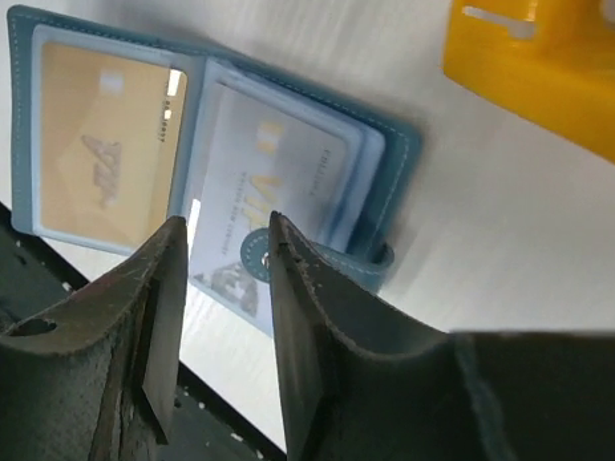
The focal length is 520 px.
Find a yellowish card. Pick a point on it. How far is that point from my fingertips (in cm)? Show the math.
Where the fingertips would meet: pixel (228, 226), depth ≈ 14.9 cm
Yellowish card: pixel (110, 108), depth ≈ 19.9 cm
Ahead = object depth - fingertip depth = 19.9 - 14.9 = 5.0 cm
Right of the fingertips ≈ -4.6 cm
Down from the fingertips ≈ -3.8 cm
Straight-line distance = √(ahead² + right² + down²) = √(5.0² + (-4.6)² + (-3.8)²) = 7.8 cm
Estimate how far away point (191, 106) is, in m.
0.20
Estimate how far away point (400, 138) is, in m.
0.16
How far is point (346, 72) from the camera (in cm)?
16.7
